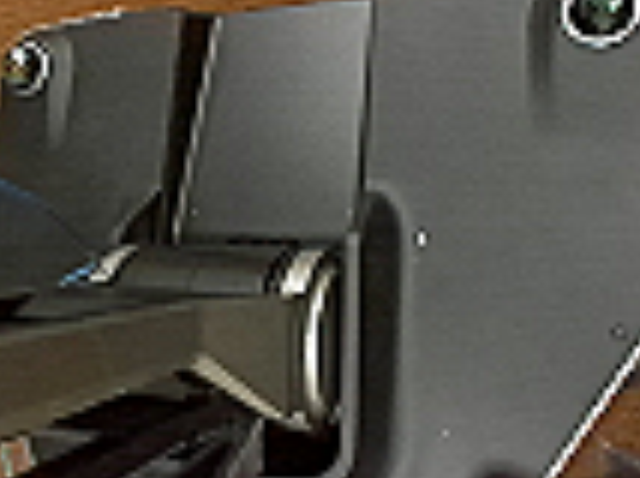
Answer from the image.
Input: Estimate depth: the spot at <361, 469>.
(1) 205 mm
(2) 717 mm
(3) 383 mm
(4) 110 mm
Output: 3
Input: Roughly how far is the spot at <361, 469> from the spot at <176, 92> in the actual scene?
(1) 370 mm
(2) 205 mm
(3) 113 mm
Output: 1
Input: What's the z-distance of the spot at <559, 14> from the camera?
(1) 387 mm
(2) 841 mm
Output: 1
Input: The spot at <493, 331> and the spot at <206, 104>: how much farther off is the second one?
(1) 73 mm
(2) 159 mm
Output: 2
